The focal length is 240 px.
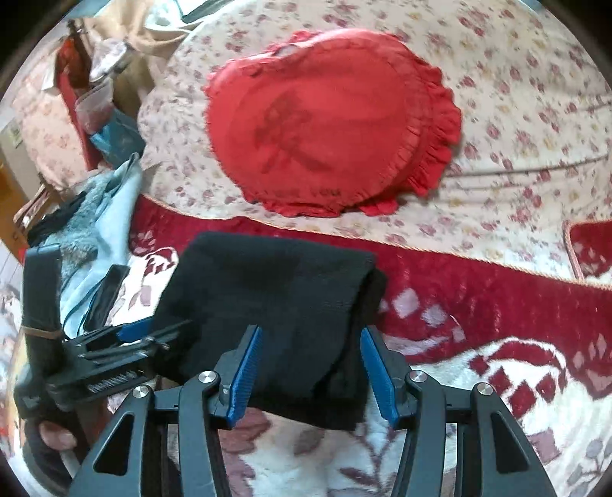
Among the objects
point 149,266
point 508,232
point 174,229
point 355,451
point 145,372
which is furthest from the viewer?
point 174,229

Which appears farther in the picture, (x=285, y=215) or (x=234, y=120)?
(x=285, y=215)

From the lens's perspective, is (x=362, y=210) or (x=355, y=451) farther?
(x=362, y=210)

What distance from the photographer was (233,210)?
18.33 inches

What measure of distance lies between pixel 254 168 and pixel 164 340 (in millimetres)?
293

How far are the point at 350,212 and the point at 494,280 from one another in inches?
9.58

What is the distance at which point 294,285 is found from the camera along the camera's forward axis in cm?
17.3

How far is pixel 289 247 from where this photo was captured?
18.5cm

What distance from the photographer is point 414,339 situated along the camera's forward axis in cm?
17.4

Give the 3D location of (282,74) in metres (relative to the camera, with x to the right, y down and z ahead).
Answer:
(-0.033, -0.266, 0.236)

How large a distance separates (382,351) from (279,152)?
0.307 metres

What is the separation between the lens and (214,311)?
184 mm

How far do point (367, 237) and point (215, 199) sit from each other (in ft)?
1.261

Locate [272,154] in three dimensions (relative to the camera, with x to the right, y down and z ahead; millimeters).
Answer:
(-51, -172, 315)

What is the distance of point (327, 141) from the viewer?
277mm

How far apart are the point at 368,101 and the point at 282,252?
221 millimetres

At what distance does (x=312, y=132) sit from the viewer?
275 mm

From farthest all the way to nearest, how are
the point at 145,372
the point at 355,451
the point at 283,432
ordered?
the point at 283,432 → the point at 355,451 → the point at 145,372

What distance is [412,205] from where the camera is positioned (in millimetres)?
361

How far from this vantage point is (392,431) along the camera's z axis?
5.37 inches

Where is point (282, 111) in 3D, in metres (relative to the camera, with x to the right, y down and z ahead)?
(-0.035, -0.220, 0.268)

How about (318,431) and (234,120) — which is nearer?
(318,431)

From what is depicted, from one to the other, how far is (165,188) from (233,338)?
1.809ft
